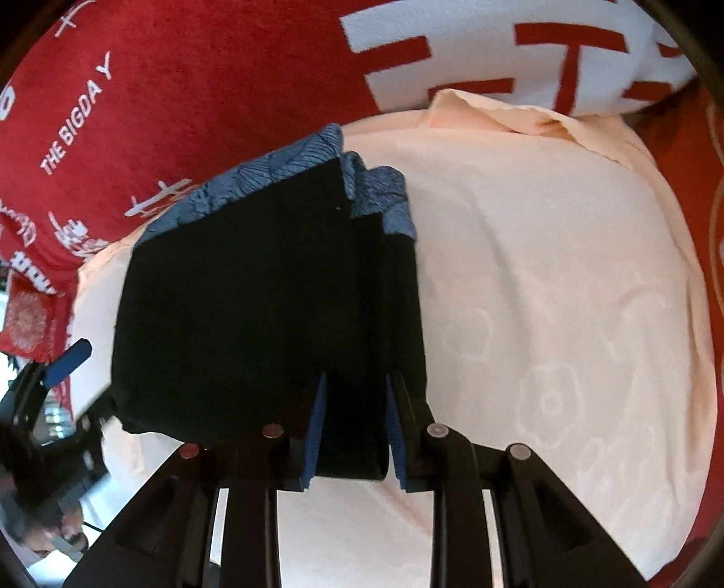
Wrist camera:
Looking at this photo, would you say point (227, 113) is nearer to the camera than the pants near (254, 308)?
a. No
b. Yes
a

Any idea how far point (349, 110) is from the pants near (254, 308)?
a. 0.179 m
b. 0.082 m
a

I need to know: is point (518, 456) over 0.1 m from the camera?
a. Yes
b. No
b

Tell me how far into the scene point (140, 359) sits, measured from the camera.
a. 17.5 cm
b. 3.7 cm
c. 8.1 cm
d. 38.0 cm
a

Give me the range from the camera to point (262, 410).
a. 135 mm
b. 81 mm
a

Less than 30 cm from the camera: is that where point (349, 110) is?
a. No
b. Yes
b

